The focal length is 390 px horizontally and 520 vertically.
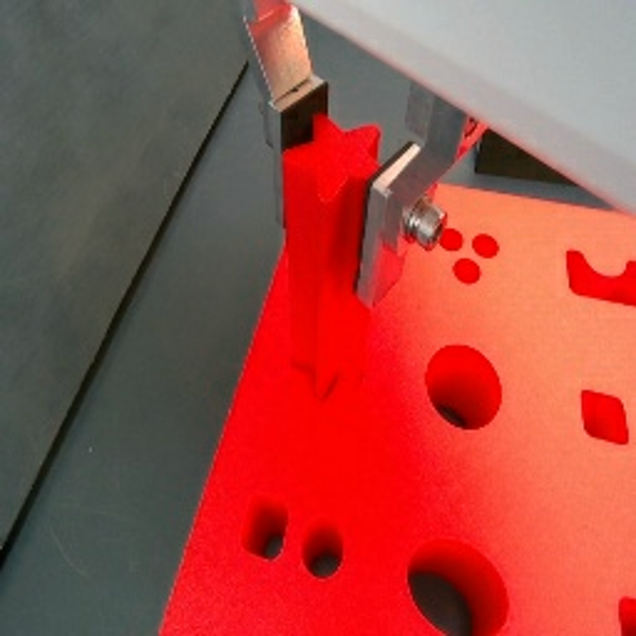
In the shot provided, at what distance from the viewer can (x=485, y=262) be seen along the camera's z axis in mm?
224

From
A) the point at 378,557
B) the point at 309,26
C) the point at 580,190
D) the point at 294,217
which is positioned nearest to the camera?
the point at 294,217

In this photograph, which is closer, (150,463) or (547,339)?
(547,339)

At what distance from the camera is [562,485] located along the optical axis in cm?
16.5

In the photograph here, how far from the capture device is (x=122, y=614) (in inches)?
7.91

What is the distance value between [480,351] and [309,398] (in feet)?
0.292

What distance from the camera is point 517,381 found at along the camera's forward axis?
0.618 feet

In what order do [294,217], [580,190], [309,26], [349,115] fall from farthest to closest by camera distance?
[309,26], [349,115], [580,190], [294,217]

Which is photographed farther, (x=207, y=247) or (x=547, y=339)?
(x=207, y=247)

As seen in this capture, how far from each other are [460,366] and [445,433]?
0.127ft

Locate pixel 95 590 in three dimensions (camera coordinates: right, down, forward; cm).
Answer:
(-11.6, 10.9, 20.7)

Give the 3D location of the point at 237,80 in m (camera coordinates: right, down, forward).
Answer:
(-0.084, -0.207, 0.445)

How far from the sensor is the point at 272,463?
7.08 inches

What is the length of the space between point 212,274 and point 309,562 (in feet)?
0.619

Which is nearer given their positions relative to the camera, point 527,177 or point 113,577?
point 113,577

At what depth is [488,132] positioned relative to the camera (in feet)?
1.031

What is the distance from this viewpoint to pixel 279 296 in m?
0.224

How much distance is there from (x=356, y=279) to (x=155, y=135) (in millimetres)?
274

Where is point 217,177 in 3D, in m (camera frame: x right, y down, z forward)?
(-0.087, -0.100, 0.362)

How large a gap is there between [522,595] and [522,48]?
149 mm

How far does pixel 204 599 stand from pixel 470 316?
0.163 m

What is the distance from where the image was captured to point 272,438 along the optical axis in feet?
0.608

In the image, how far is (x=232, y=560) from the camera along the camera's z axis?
16.2cm
